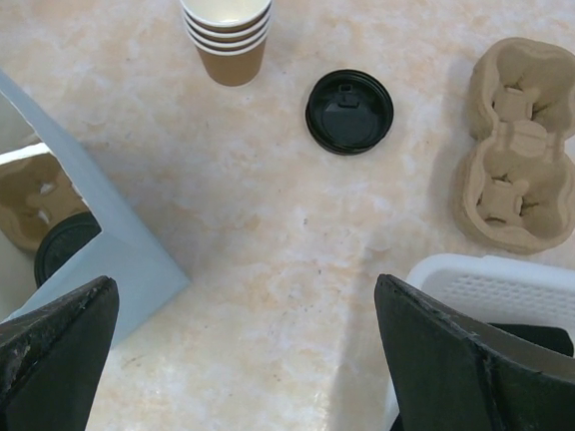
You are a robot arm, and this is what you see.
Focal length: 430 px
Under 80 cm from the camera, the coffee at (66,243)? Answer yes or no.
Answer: yes
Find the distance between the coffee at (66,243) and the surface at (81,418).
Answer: ~24.9 cm
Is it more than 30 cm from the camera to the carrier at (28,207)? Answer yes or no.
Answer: yes
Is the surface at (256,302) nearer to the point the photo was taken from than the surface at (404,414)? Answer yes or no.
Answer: no
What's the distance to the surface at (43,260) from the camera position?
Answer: ~32.5 cm
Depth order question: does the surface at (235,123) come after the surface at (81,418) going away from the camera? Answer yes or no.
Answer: yes
